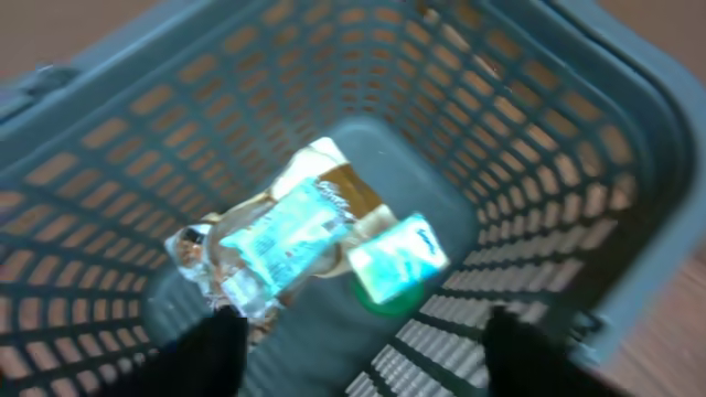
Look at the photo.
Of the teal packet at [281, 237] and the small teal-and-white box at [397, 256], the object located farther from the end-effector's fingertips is the teal packet.
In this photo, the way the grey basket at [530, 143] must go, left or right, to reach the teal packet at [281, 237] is left.
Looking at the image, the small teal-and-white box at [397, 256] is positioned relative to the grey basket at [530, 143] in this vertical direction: down.
